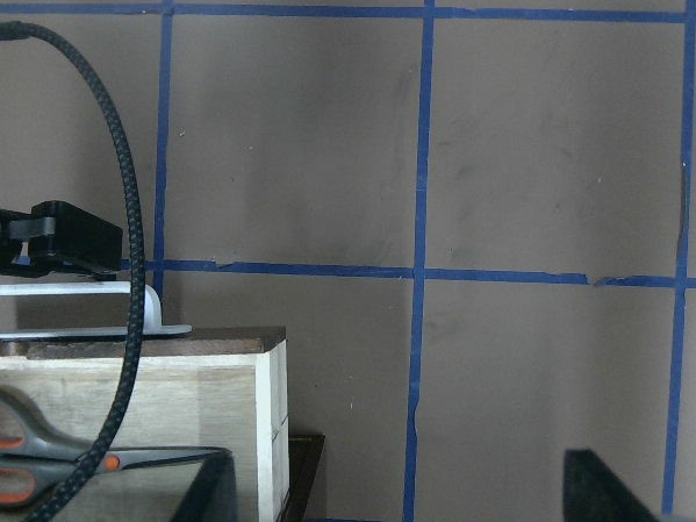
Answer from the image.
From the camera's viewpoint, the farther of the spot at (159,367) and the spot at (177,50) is the spot at (177,50).
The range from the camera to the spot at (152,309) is 15 inches.
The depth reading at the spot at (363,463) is 20 inches.
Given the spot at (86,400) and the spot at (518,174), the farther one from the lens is the spot at (518,174).
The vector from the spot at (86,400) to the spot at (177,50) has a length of 13 inches.
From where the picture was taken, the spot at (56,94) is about 20 inches away.
